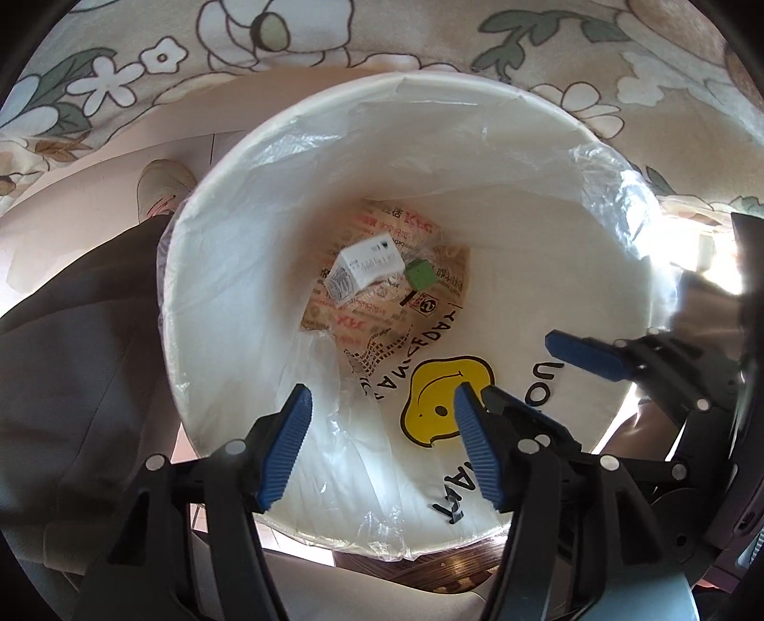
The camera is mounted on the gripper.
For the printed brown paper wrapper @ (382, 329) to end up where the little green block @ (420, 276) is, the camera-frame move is 4.7 cm right, 6.6 cm up and 1.1 cm back.
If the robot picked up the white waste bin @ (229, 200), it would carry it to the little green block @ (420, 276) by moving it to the right in the frame.
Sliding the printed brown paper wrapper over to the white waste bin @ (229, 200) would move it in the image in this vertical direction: up.
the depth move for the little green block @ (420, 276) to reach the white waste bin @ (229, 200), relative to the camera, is closer
